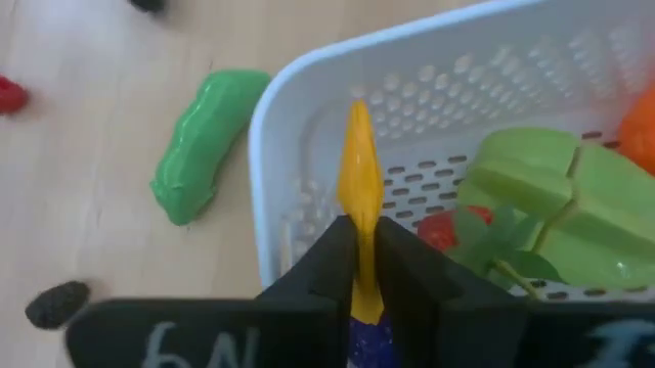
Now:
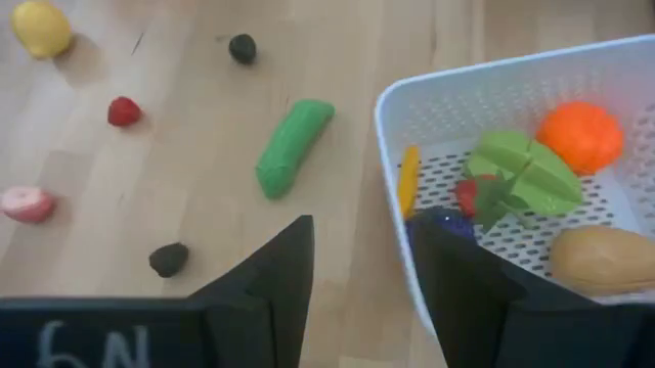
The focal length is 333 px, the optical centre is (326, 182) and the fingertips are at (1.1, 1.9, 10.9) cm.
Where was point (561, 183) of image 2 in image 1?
[642, 242]
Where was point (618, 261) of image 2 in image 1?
out of view
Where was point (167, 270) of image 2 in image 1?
[50, 318]
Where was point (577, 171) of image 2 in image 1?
out of view
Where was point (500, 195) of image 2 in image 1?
[502, 251]
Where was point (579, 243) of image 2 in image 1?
out of view
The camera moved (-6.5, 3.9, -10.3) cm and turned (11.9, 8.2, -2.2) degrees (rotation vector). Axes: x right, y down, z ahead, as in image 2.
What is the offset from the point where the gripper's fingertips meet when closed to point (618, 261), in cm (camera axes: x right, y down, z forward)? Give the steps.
Match in image 1: out of view, so can't triangulate
Depth by eye ≈ 20.1 cm
Right of the camera ≈ 17.9 cm
Down from the camera ≈ 4.8 cm
Offset = (right, down, depth) − fingertips = (17.9, 4.8, 20.1) − (1.1, 1.9, 10.9) = (16.8, 2.9, 9.2) cm
Would the fingertips close on that exact spot? no
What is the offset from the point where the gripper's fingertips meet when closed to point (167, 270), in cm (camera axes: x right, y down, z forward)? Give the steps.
Match in image 1: (50, 318)
Lens distortion: small
With the camera's turn undone = (50, 318) rotated by (-11.9, -8.2, 2.2) degrees = (-96, 424)
Shift in x = -96 − 167 = -263 px
Pixels from centre = -96 − 326 = -422 px
Depth = (focal length × move right − pixels from centre × move ahead) / shift = (333 × (-6.5) − (-422) × (-10.3)) / (-263) = (-2164.5 − 4346.6) / (-263) = -6511.1 / (-263) = 24.8 cm
Right of the camera = (x − centre x) × depth / focal length = (167 − 326) × 24.8 / 333 = -11.8 cm
Down from the camera = (y − centre y) × depth / focal length = (270 − 182) × 24.8 / 333 = 6.6 cm
Offset = (right, down, depth) − fingertips = (-11.8, 6.6, 24.8) − (1.1, 1.9, 10.9) = (-12.9, 4.7, 13.9) cm
Would the fingertips close on that exact spot? no
